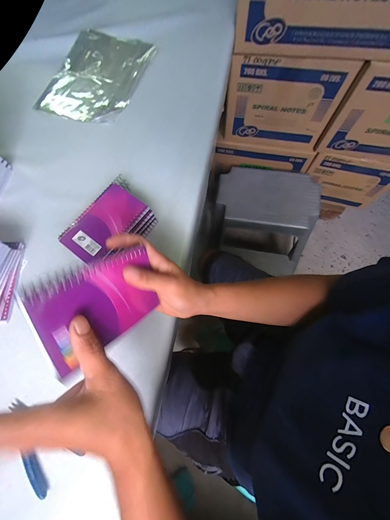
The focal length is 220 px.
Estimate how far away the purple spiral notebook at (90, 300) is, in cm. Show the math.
Opposite edges: (29, 322), (149, 260)
Physical span: about 13.4 cm
Apparent span = sqrt((149 - 29)^2 + (322 - 260)^2) = 135 px
Distance = focal length * physical span / apparent span = 220 * 13.4 / 135 = 21.8 cm
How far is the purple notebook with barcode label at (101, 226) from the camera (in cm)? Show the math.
Opposite edges: (140, 199), (80, 260)
Physical span: about 13.6 cm
Apparent span = sqrt((140 - 80)^2 + (260 - 199)^2) = 86 px
Distance = focal length * physical span / apparent span = 220 * 13.6 / 86 = 34.8 cm
